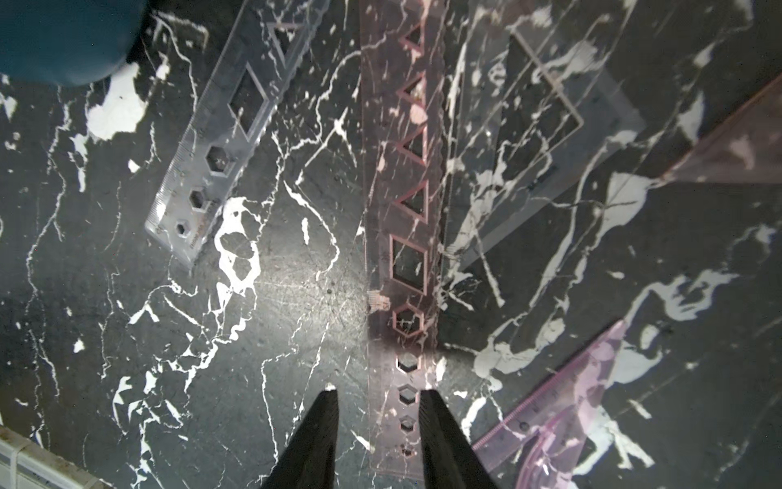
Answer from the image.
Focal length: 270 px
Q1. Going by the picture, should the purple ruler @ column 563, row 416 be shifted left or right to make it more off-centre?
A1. right

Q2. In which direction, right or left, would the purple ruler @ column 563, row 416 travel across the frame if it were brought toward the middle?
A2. left

